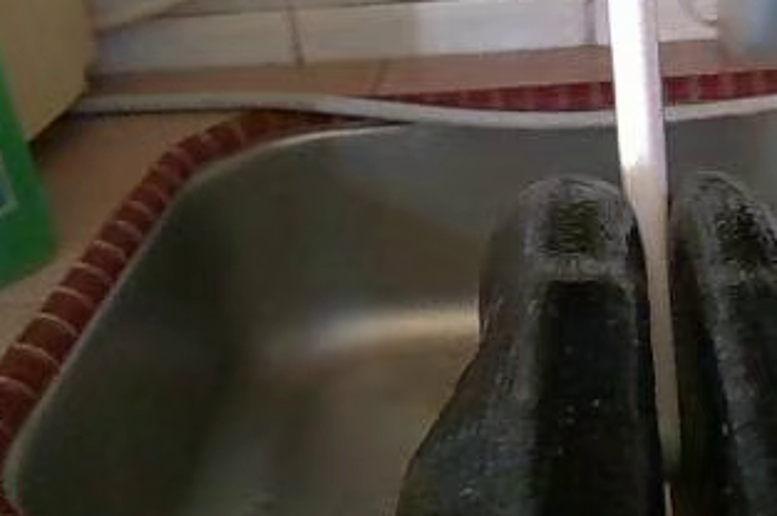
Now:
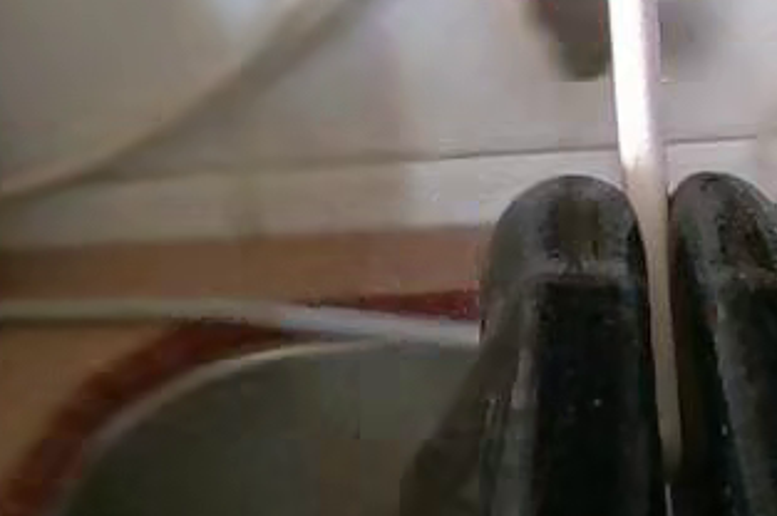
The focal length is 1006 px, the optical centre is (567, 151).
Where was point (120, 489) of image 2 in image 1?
[208, 215]
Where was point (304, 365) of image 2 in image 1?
[339, 142]
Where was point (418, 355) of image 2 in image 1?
[424, 135]
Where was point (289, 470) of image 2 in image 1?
[328, 224]
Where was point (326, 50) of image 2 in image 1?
out of view
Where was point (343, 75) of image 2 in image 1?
out of view
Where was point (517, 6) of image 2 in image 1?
out of view
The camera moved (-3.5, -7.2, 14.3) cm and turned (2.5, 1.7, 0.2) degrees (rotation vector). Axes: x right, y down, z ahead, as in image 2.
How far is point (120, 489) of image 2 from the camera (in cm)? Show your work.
Match in image 1: (208, 215)
Lens distortion: small
Corrected for the turn = (208, 215) rotated by (-2.5, -1.7, -0.2) degrees = (173, 262)
Parallax in y = 262 - 489 = -227 px
Pixels from centre = 262 - 151 = 111 px
Depth = (focal length * move down - pixels from centre * move ahead) / parallax = (1006 * (-7.2) - 111 * 14.3) / (-227) = (-7243.2 - 1587.3) / (-227) = -8830.5 / (-227) = 38.9 cm
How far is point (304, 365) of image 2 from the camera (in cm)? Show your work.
Match in image 1: (339, 142)
Lens distortion: small
Corrected for the turn = (339, 142) rotated by (-2.5, -1.7, -0.2) degrees = (307, 187)
Parallax in y = 187 - 365 = -178 px
Pixels from centre = 187 - 151 = 36 px
Depth = (focal length * move down - pixels from centre * move ahead) / parallax = (1006 * (-7.2) - 36 * 14.3) / (-178) = (-7243.2 - 514.8) / (-178) = -7758 / (-178) = 43.6 cm
